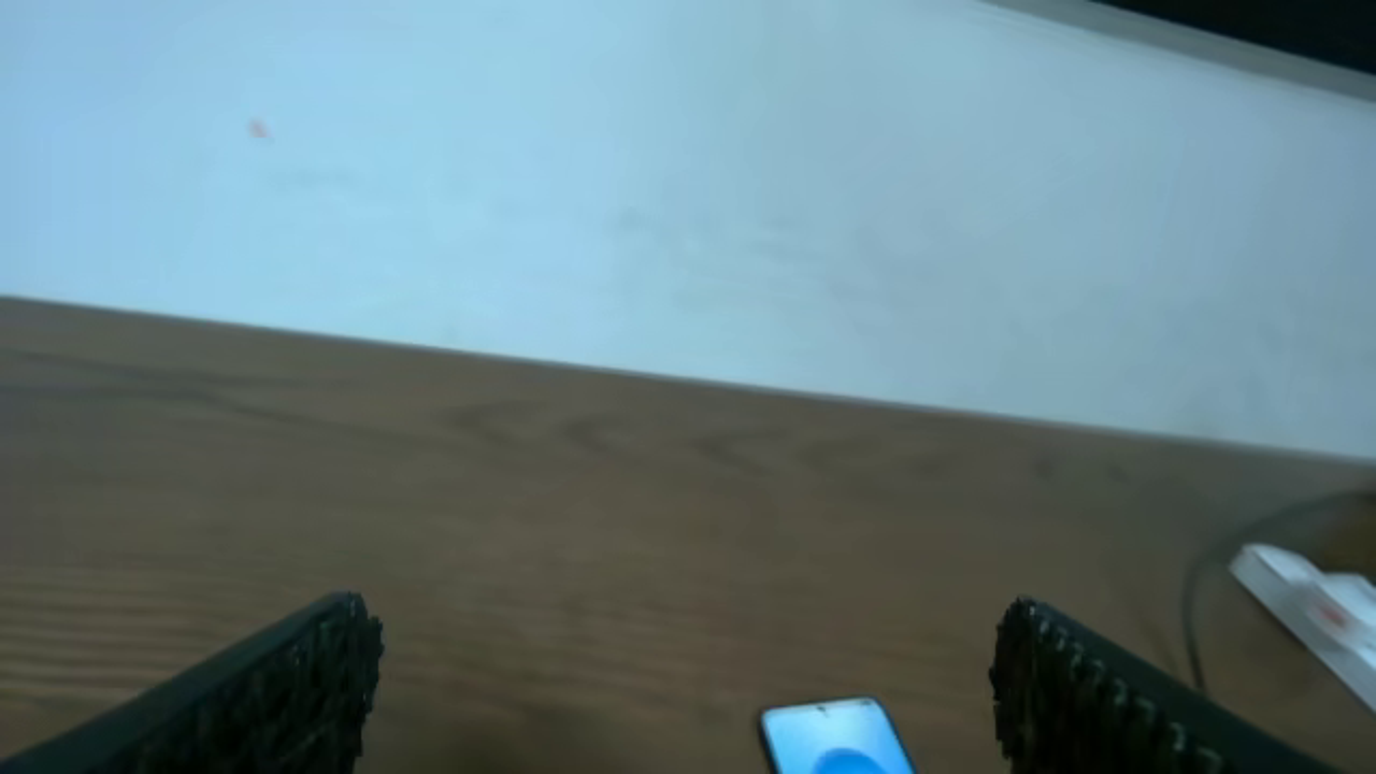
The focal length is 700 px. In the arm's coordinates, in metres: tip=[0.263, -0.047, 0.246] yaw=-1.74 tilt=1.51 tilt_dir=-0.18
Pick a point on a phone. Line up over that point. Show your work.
Phone: at (828, 738)
Going straight down, the gripper lands: below the picture
Offset right in the picture ≈ 0.128 m
Offset up in the picture ≈ 0.161 m
Picture right, in the arm's axes = (cos(yaw), sin(yaw)) = (cos(-1.74), sin(-1.74)) = (-0.168, -0.986)
Picture up, in the arm's axes = (-sin(yaw), cos(yaw)) = (0.986, -0.168)
Move = offset right × picture right + offset up × picture up = 0.128 × (-0.168, -0.986) + 0.161 × (0.986, -0.168) = (0.137, -0.153) m
Target = tip + move = (0.263, -0.047) + (0.137, -0.153) = (0.400, -0.200) m
Distance to move = √(0.137² + (-0.153)²) = 0.205 m
Lined up to begin with (within 0.02 m)? 0.205 ≥ 0.02, so no
